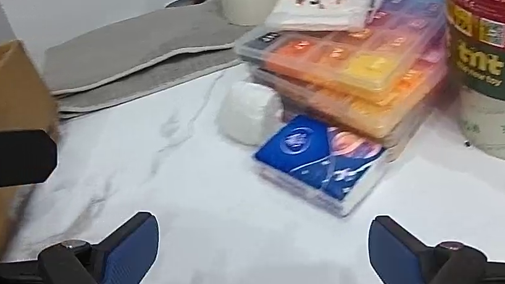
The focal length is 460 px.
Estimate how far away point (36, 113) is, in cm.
34.8
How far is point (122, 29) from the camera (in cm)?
53.1
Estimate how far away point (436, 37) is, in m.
0.309
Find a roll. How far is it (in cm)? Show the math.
Location: (248, 112)
Edges: (232, 140), (268, 87)
Span in pixels = sqrt((268 - 232)**2 + (140 - 87)**2) = 64 px
Physical span ~ 4.8 cm
Distance from the camera = focal length * physical span / span in pixels = 460 * 4.8 / 64 = 34.5 cm
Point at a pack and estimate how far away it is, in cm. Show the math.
Location: (321, 161)
Edges: (271, 136), (373, 187)
Span in pixels = sqrt((373 - 271)**2 + (187 - 136)**2) = 114 px
Physical span ~ 7.4 cm
Distance from the camera = focal length * physical span / span in pixels = 460 * 7.4 / 114 = 29.9 cm
